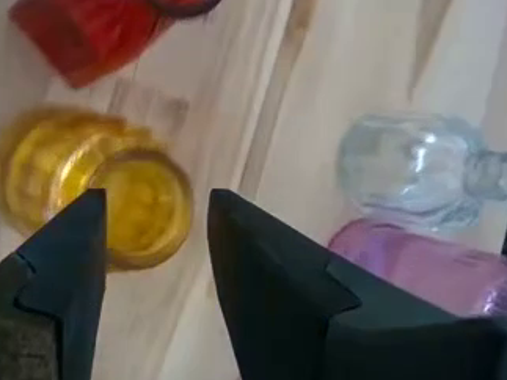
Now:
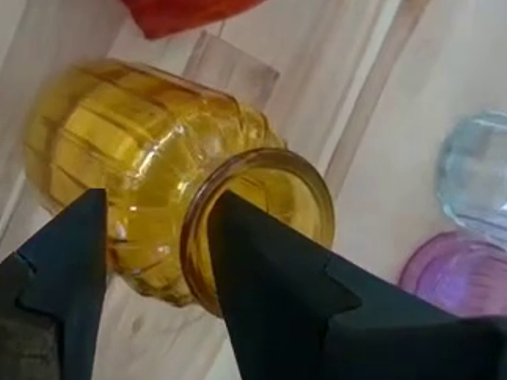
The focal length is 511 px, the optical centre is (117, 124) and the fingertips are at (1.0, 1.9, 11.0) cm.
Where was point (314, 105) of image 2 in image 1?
[222, 127]
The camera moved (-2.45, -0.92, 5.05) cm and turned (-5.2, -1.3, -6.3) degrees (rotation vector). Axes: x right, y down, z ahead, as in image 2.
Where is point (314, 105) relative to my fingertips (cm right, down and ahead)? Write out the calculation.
In image 1: (222, 127)
Lens distortion: small
With the camera's turn undone = (222, 127) rotated by (5.2, 1.3, 6.3) degrees = (236, 93)
Shift in x = 236 - 314 = -78 px
Pixels from centre = 236 - 117 = 119 px
Depth = (focal length * move right - pixels from centre * move ahead) / shift = (511 * (-2.45) - 119 * 5.05) / (-78) = (-1251.95 - 600.95) / (-78) = -1852.9 / (-78) = 23.8 cm
Right of the camera = (x - centre x) * depth / focal length = (314 - 117) * 23.8 / 511 = 9.2 cm
Down from the camera = (y - centre y) * depth / focal length = (105 - 124) * 23.8 / 511 = -0.9 cm
From the fingertips = (right, down, depth) - fingertips = (9.2, -0.9, 23.8) - (1.0, 1.9, 11.0) = (8.2, -2.8, 12.8) cm
Is that point where the fingertips would close? no
